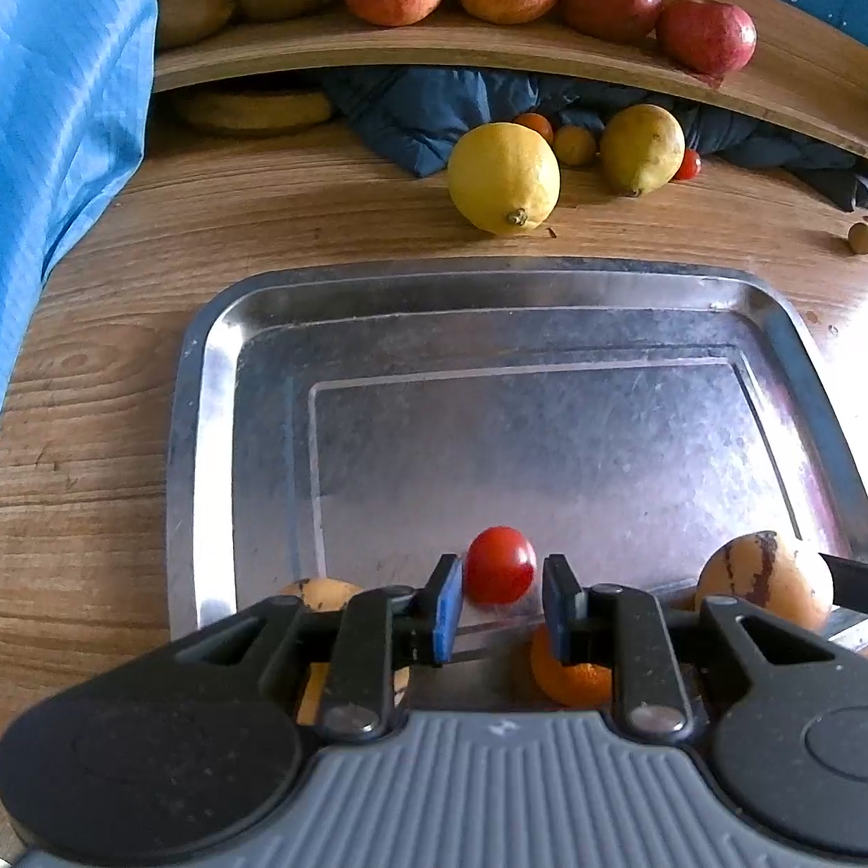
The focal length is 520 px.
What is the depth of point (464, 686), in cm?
16.1
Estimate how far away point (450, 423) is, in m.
0.202
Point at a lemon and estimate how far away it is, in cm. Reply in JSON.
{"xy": [505, 179], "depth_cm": 21.6}
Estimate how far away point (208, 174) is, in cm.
24.8
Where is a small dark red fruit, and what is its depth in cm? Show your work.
Pixel: (500, 564)
Endpoints: (500, 526), (500, 604)
Apparent span = 604 - 526 = 78 px
Actual span ≈ 2.6 cm
Depth = focal length · actual span / apparent span = 520 · 2.6 / 78 = 17.3 cm
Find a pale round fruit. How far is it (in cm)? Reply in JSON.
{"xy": [774, 570], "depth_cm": 14.7}
